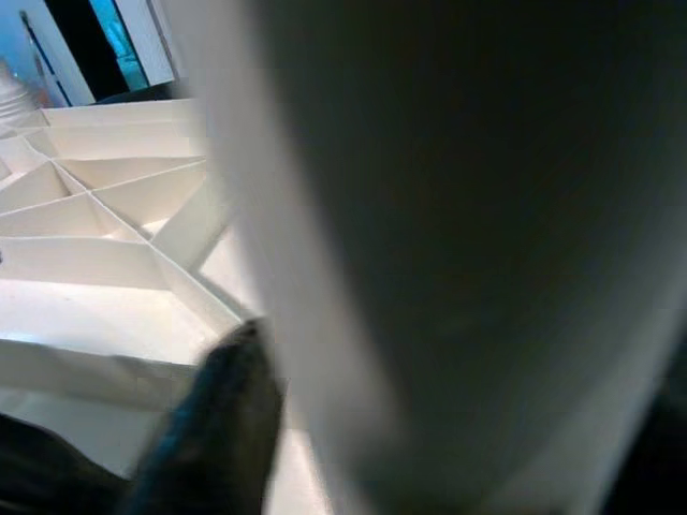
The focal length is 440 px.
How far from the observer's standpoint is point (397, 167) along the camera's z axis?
0.061 m

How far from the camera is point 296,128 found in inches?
2.55

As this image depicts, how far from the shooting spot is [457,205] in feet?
0.198

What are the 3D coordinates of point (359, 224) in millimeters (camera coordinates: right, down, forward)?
(2, -4, 65)

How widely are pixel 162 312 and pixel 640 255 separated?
9.89 inches

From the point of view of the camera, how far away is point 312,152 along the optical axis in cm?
6.5

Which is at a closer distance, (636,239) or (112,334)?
(636,239)

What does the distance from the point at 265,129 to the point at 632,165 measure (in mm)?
51

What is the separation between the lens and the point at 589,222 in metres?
0.063

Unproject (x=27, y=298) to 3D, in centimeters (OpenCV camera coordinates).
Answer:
(-19.9, 2.9, 27.2)

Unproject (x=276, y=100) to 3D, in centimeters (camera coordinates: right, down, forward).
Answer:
(-1.0, -2.3, 6.5)

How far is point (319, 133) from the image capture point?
0.063m

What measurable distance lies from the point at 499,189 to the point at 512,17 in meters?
0.022

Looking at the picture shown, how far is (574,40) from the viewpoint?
0.054 meters

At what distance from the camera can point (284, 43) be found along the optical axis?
0.062 metres

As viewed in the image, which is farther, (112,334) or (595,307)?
(112,334)

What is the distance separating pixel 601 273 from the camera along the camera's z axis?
0.221 ft

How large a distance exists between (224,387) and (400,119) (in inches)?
1.83
